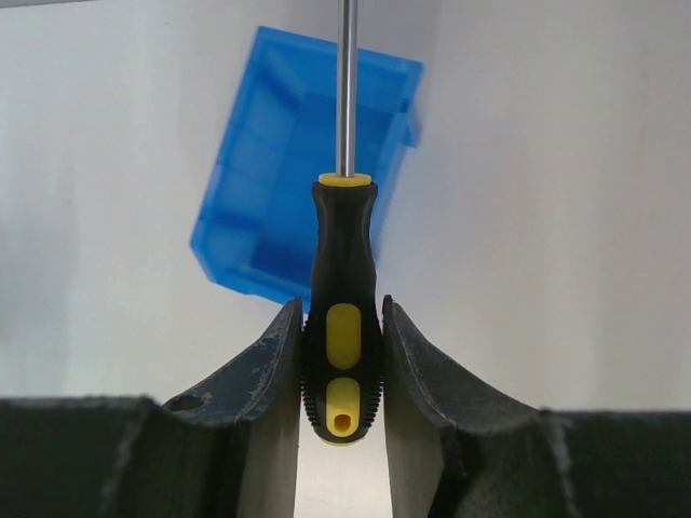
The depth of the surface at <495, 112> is 46.2 cm.
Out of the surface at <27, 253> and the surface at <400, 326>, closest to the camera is the surface at <400, 326>.
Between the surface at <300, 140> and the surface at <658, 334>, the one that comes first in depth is the surface at <658, 334>.
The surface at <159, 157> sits 56.0 cm from the camera.
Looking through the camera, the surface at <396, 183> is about 48.2 cm away.
